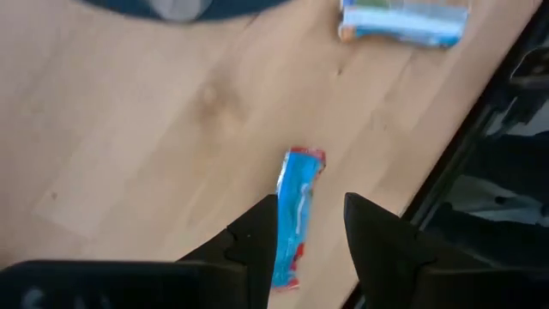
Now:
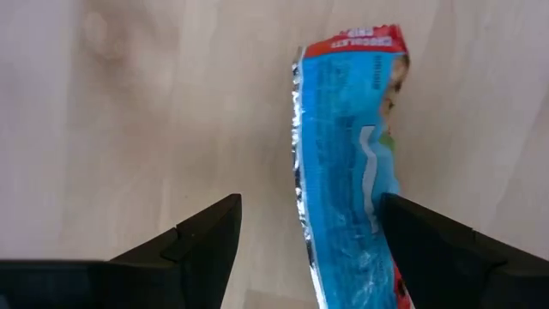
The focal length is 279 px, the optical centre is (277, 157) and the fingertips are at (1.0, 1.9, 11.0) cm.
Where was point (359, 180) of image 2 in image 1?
[297, 206]
